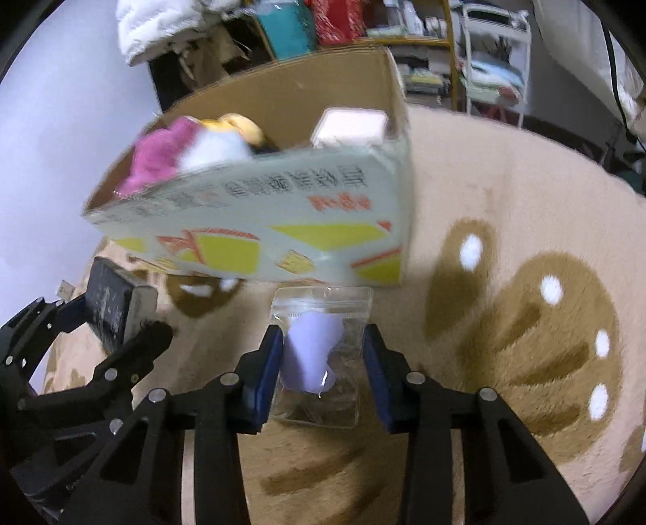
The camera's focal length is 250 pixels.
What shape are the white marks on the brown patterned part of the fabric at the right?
They are roughly oval spots.
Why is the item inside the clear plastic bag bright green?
It isn't green; the item in the clear bag is light purple.
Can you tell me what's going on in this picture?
A black gripper with blue-tinted fingertips is positioned around a small clear bag on a beige and brown fuzzy fabric, with an open cardboard box of items behind it and cluttered shelves in the background.
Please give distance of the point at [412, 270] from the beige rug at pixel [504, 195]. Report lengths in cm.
About 11.6 cm.
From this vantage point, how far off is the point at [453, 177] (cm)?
About 19.1 cm.
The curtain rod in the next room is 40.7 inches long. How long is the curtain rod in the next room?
The curtain rod is 40.7 inches long.
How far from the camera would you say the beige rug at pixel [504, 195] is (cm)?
About 16.7 cm.
